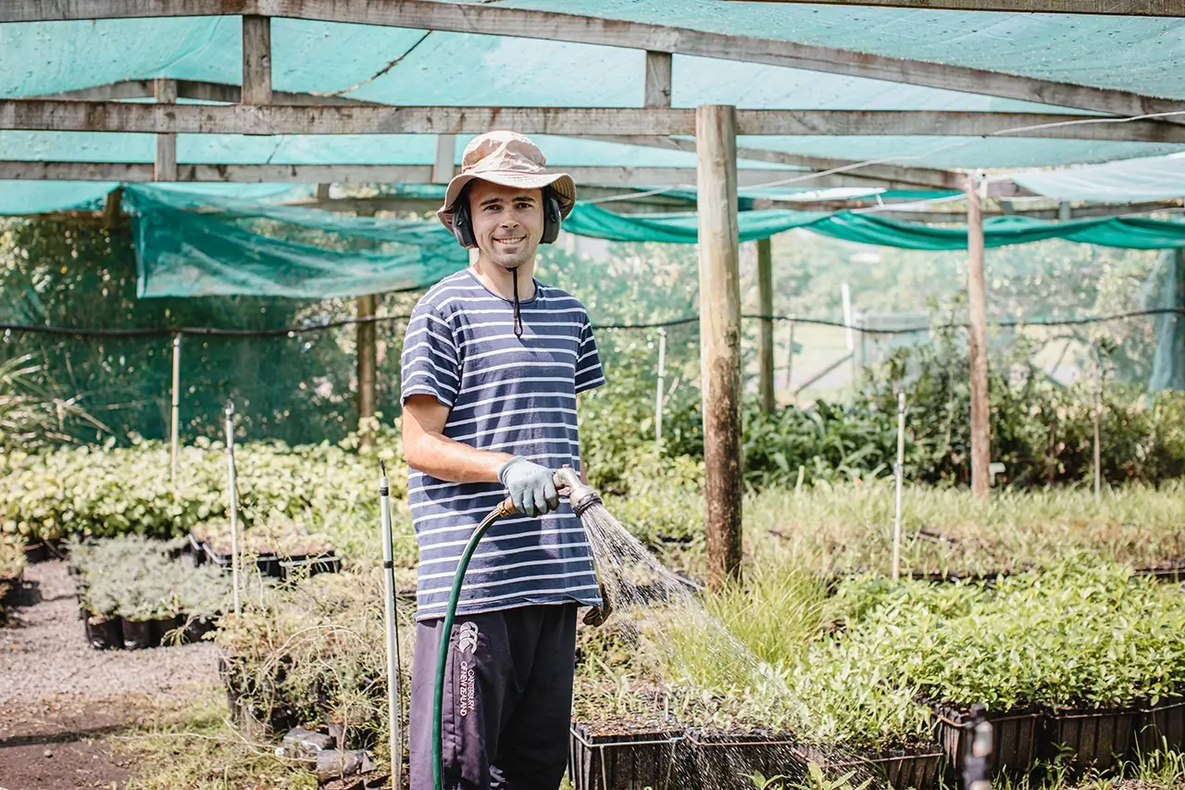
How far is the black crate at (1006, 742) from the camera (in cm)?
384.0
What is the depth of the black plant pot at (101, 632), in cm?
576.6
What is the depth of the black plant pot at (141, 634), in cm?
575.0
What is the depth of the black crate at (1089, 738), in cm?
391.8
